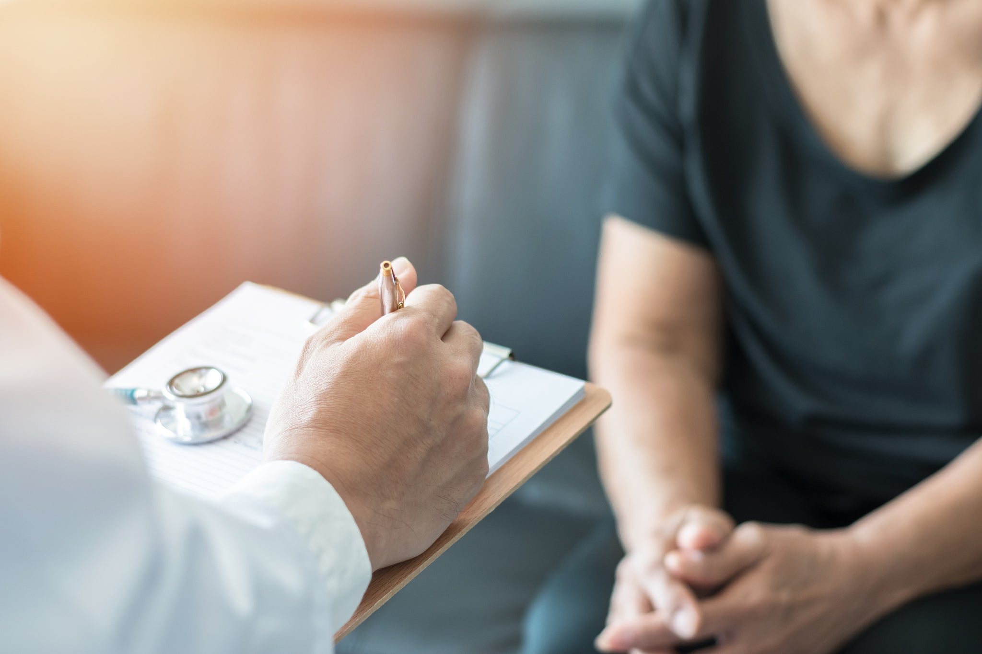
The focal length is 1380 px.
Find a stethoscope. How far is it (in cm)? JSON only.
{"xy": [194, 405], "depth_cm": 62.3}
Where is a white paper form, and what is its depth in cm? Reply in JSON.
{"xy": [267, 365], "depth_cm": 67.5}
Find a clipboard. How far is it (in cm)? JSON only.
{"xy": [244, 443], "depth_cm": 62.2}
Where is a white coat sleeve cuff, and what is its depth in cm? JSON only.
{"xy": [313, 528], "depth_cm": 53.1}
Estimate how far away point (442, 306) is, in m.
0.607
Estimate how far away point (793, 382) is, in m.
0.875
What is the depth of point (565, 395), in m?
0.652
